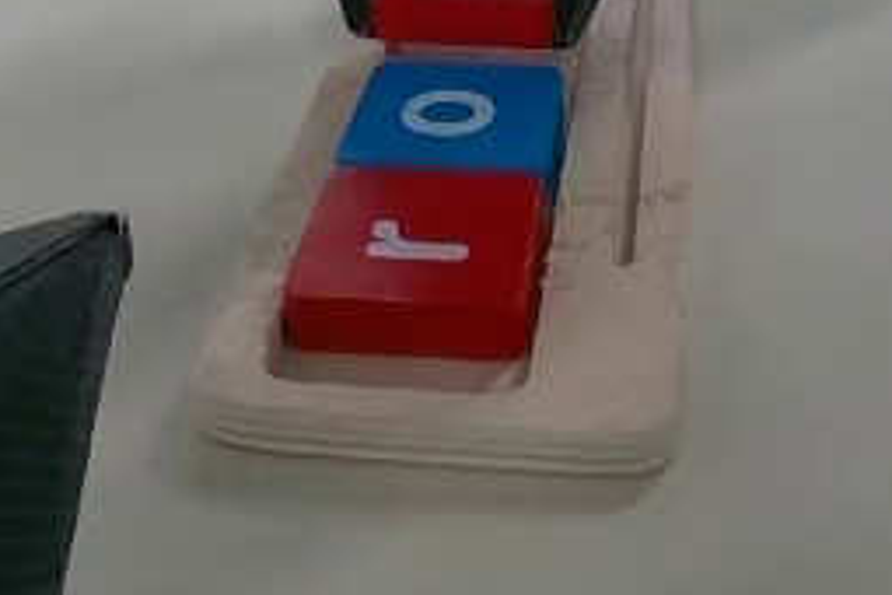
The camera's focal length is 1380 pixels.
A ruler laid along the blue block near (452, 117) would read about 0.03 meters.
The distance between the camera and the blue block near (452, 117) comes out to 0.20 meters.
The estimated width of the red block near (414, 264) is 0.03 meters.
